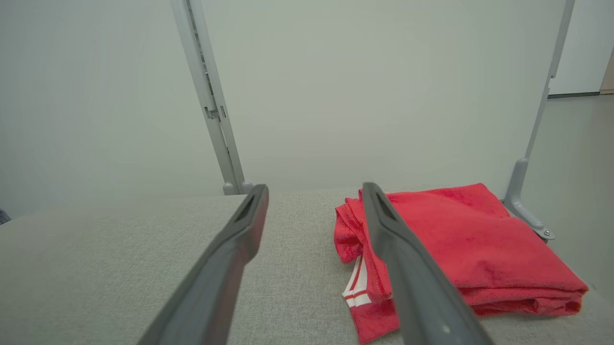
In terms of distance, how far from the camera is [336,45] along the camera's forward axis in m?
0.65

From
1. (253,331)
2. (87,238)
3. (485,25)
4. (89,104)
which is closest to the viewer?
(253,331)

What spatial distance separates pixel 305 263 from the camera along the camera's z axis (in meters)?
0.30

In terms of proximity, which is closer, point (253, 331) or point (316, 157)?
point (253, 331)

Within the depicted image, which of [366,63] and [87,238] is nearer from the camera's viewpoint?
[87,238]

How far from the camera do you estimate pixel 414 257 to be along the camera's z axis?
7.0 centimetres

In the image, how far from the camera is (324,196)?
45.5cm

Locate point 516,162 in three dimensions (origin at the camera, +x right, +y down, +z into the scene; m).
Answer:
(0.728, -0.031, 0.788)

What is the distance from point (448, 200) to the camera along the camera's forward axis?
297 mm

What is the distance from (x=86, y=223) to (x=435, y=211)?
1.989 feet

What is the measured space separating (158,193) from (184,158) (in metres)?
0.19

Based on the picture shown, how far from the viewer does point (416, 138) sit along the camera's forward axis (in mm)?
754

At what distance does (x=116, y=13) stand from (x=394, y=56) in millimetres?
786

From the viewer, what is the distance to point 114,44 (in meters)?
0.66

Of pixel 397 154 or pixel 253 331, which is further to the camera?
pixel 397 154

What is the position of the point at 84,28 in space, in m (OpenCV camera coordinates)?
(-0.640, -0.416, 0.646)

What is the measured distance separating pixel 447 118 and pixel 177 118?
2.805 ft

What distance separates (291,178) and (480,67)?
661mm

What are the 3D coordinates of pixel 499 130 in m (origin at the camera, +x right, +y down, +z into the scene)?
(0.626, -0.131, 0.742)

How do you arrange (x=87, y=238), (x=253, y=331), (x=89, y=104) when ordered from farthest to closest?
(x=89, y=104) → (x=87, y=238) → (x=253, y=331)

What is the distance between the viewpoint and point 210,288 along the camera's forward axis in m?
0.06

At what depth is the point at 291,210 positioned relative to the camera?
0.41 meters

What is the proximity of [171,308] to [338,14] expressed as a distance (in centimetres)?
72.9
